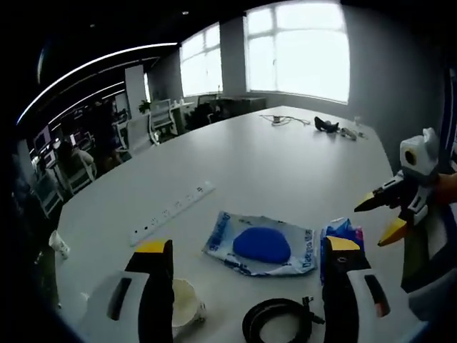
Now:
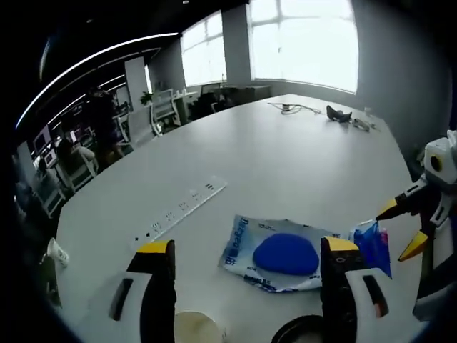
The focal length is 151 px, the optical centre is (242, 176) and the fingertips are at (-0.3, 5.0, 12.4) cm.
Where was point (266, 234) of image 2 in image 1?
[245, 227]
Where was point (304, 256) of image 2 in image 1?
[277, 247]
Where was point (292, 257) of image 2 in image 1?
[266, 247]
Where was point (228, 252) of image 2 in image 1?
[211, 240]
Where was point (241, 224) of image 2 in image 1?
[224, 219]
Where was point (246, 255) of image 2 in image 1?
[228, 244]
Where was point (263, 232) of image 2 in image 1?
[243, 226]
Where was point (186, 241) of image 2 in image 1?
[178, 232]
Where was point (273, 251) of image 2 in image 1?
[250, 241]
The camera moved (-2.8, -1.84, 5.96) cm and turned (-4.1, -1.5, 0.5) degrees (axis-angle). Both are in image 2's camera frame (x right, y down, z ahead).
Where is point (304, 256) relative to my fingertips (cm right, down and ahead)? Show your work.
Match in image 1: (277, 247)
Lens distortion: too large to triangulate
Estimated depth ≈ 21.1 cm
Right of the camera ≈ 10.3 cm
Down from the camera ≈ 13.4 cm
Offset = (right, down, depth) − fingertips = (10.3, 13.4, 21.1) − (-0.3, 5.0, 12.4) = (10.6, 8.4, 8.7) cm
If I closed now, would that point be between the fingertips? no
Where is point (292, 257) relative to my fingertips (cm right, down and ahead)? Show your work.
Match in image 1: (266, 247)
Lens distortion: too large to triangulate
Estimated depth ≈ 21.3 cm
Right of the camera ≈ 8.2 cm
Down from the camera ≈ 13.4 cm
Offset = (right, down, depth) − fingertips = (8.2, 13.4, 21.3) − (-0.3, 5.0, 12.4) = (8.5, 8.4, 8.9) cm
If I closed now, would that point be between the fingertips? no
